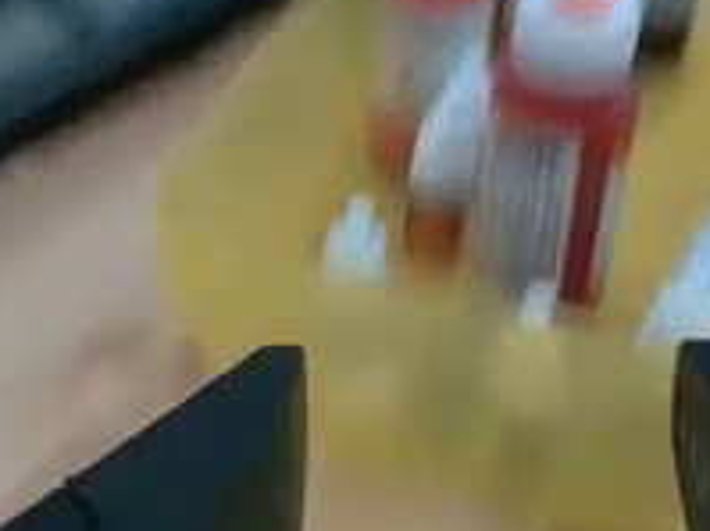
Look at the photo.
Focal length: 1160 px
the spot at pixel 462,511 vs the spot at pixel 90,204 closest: The spot at pixel 462,511
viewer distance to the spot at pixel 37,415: 0.287 m
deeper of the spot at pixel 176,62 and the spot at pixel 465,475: The spot at pixel 176,62
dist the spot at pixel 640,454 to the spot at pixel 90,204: 0.187 m
